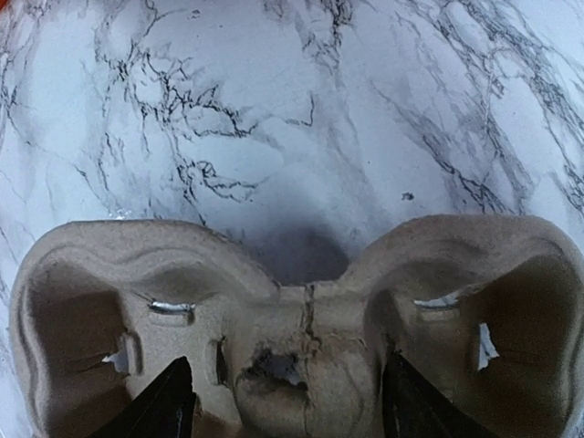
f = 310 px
In the real scene, the spot at pixel x=14, y=225 and the spot at pixel x=340, y=103 are separated by eighteen centimetres, point to point.
In this image, the depth of the spot at pixel x=144, y=142 is roughly thirteen centimetres.
In the comparison between the spot at pixel x=544, y=234 and the spot at pixel x=301, y=258, the closer to the camera is the spot at pixel x=544, y=234.
